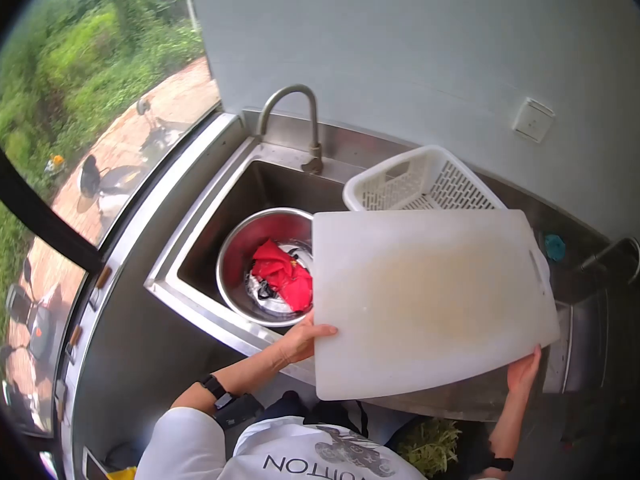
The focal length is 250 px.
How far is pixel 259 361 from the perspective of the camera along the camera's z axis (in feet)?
1.187

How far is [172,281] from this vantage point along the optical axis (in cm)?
63.9

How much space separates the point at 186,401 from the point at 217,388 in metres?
0.057

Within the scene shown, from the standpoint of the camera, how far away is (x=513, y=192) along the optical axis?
0.584 metres

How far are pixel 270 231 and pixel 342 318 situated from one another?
21.53 inches

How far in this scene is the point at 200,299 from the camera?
1.994 ft

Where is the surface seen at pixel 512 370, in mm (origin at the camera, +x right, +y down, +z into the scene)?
(420, 302, 362)

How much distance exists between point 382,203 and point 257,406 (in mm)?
584

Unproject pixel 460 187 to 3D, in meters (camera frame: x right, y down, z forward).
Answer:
(0.408, -0.150, 0.620)

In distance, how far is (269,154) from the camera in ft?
2.843

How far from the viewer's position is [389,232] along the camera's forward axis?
47.4 cm

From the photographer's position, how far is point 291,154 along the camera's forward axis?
853 millimetres

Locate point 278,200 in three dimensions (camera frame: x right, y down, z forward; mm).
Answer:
(-175, -164, 1018)

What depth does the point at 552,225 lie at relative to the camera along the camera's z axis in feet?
2.190

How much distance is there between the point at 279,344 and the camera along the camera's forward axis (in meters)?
0.379

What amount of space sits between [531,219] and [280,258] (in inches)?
37.04

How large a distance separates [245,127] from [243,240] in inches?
17.53
